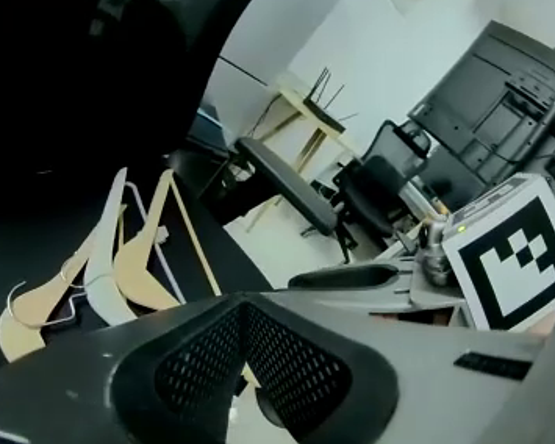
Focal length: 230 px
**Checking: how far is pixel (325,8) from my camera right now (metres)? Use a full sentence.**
The distance from the camera to pixel (325,8) is 0.774 metres.

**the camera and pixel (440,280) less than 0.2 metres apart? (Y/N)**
Y

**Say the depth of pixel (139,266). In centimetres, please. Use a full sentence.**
Pixel (139,266) has a depth from the camera of 30.9 centimetres.

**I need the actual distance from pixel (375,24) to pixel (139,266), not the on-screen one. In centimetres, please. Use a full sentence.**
distance from pixel (375,24) to pixel (139,266) is roughly 173.2 centimetres

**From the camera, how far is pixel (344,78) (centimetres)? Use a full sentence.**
The distance between the lens and pixel (344,78) is 137.3 centimetres.

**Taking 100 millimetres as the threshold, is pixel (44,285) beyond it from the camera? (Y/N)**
Y

